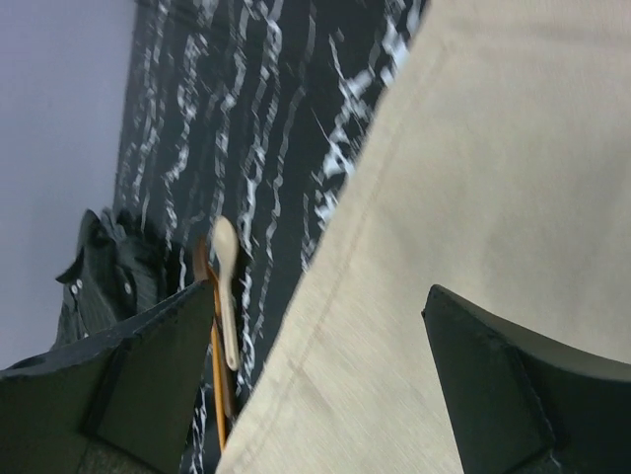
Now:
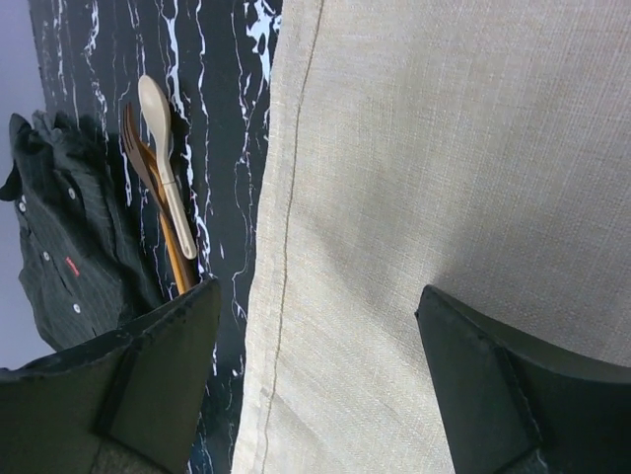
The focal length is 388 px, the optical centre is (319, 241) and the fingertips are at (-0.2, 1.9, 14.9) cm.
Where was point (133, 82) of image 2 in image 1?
[207, 214]
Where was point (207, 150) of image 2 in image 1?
[266, 285]
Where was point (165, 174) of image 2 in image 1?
[225, 295]
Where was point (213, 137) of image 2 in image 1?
[273, 276]
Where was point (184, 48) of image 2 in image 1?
[260, 205]
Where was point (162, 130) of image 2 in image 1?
[229, 261]
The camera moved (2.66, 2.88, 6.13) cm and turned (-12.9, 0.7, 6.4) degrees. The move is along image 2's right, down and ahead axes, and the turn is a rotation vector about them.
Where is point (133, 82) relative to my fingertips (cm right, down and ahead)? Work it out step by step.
Same point in image 1: (207, 214)
Lens distortion: small
Without the rotation = (207, 214) rotated by (12.9, -0.7, -6.4) degrees = (190, 137)
Disparity in x = 190 - 133 = 57 px
Pixels from centre = 190 - 319 = -129 px
Depth = (focal length × move right - pixels from centre × move ahead) / disparity = (388 × 2.66 - (-129) × 6.13) / 57 = (1032.08 - (-790.77)) / 57 = 1822.85 / 57 = 32.0 cm
Right of the camera ≈ -15.5 cm
Down from the camera ≈ -13.2 cm
From the fingertips = (right, down, depth) - fingertips = (-15.5, -13.2, 32.0) - (-0.2, 1.9, 14.9) = (-15.3, -15.1, 17.1) cm
Between the fingers? no
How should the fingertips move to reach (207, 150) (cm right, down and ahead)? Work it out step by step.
Same point in image 1: (266, 285)
Lens distortion: small
Without the rotation = (266, 285) rotated by (12.9, -0.7, -6.4) degrees = (262, 203)
Disparity in x = 262 - 207 = 55 px
Pixels from centre = 262 - 319 = -57 px
Depth = (focal length × move right - pixels from centre × move ahead) / disparity = (388 × 2.66 - (-57) × 6.13) / 55 = (1032.08 - (-349.41)) / 55 = 1381.49 / 55 = 25.1 cm
Right of the camera = (x - centre x) × depth / focal length = (207 - 319) × 25.1 / 388 = -7.2 cm
Down from the camera = (y - centre y) × depth / focal length = (150 - 241) × 25.1 / 388 = -5.9 cm
From the fingertips = (right, down, depth) - fingertips = (-7.2, -5.9, 25.1) - (-0.2, 1.9, 14.9) = (-7.0, -7.8, 10.2) cm
Between the fingers? no
